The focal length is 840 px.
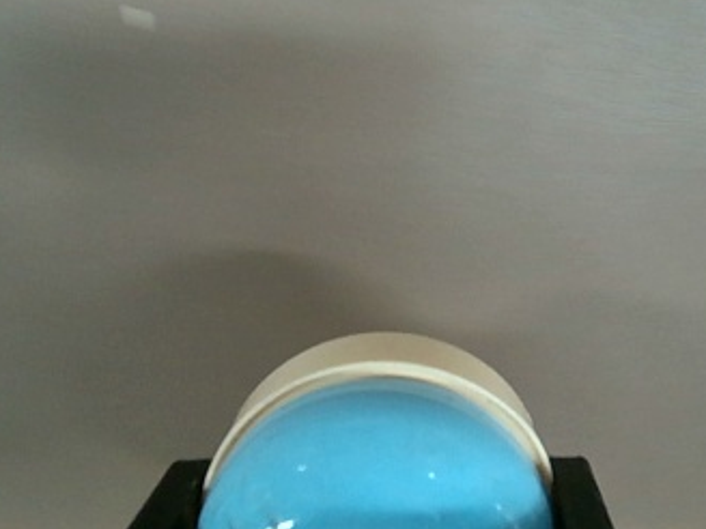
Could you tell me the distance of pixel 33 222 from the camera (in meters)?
0.23

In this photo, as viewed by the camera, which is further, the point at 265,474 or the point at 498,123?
the point at 498,123

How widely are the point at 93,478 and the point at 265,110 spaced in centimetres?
11.2

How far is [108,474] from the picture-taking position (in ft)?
0.79

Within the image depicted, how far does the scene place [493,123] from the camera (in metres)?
0.21

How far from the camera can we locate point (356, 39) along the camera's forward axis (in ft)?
0.69

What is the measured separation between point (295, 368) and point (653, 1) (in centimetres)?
13.2

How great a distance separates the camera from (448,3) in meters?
0.21

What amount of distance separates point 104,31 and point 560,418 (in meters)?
0.16

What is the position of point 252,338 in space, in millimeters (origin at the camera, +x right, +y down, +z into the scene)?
(-26, 19, 229)

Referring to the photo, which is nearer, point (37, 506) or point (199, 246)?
point (199, 246)

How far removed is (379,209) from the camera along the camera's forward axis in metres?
0.22

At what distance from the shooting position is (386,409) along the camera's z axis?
0.13 metres

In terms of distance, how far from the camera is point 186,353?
23.1cm

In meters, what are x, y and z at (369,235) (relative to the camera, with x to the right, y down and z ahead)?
(0.005, -0.008, 0.221)

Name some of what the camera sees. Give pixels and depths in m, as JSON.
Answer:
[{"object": "bell", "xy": [375, 499], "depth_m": 0.123}]

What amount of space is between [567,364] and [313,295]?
7.1cm
